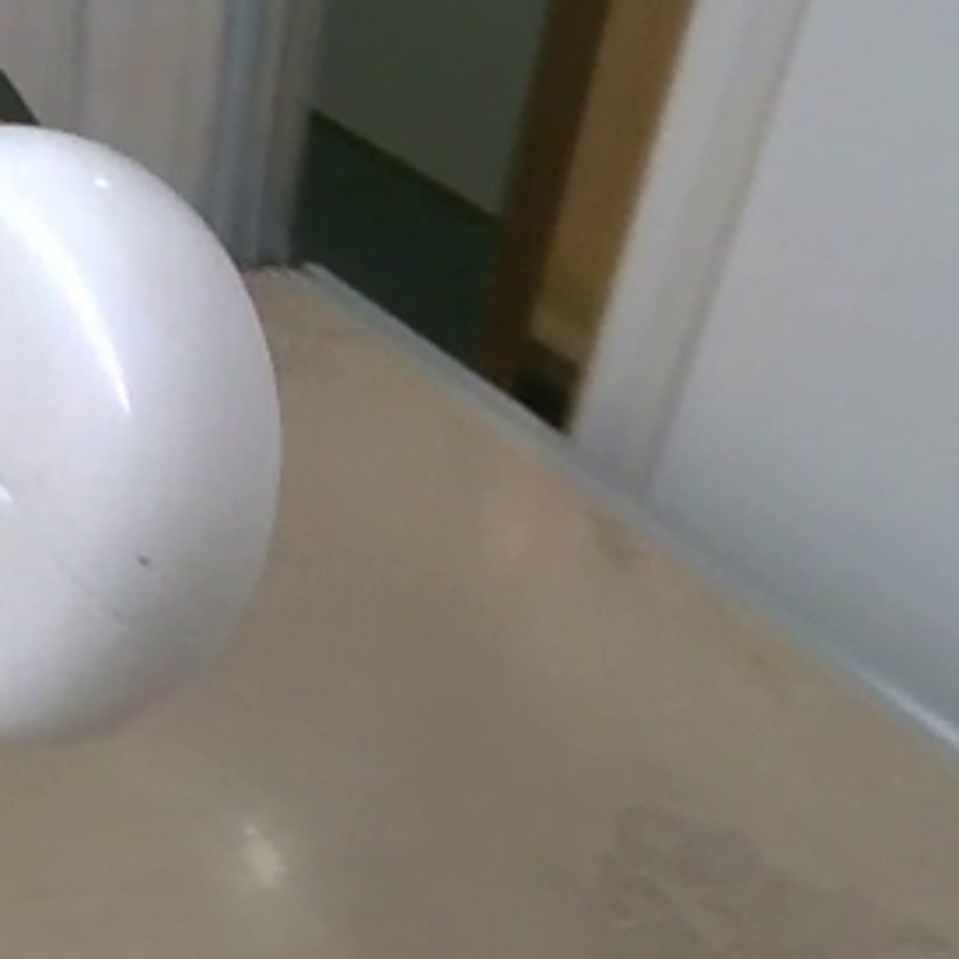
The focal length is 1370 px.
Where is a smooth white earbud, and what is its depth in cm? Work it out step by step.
Location: (43, 327)
Opposite edges: (5, 128), (101, 726)
Size in pixels = √((101 − 5)² + (726 − 128)²) = 606 px
Actual size ≈ 4.6 cm
Depth = focal length × actual size / size in pixels = 1370 × 4.6 / 606 = 10.4 cm
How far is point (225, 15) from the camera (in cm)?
84.2
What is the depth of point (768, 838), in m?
0.535
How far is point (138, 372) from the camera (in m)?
0.095
